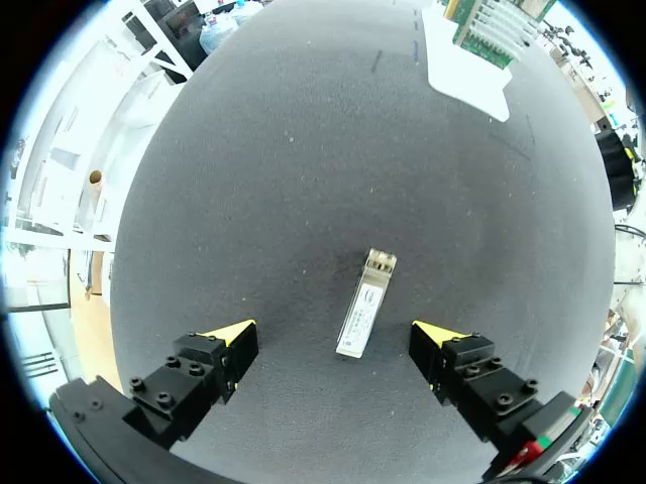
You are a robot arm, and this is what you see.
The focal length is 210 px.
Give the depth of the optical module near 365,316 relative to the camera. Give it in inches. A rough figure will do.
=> 4 inches.
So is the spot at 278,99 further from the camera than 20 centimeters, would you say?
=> No.
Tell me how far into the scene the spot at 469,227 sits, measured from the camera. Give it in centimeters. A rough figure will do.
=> 11 centimeters.
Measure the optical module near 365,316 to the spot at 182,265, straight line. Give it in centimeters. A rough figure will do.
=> 12 centimeters.
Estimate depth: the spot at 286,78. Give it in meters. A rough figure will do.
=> 0.12 meters.
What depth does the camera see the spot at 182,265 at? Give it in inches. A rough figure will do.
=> 4 inches.
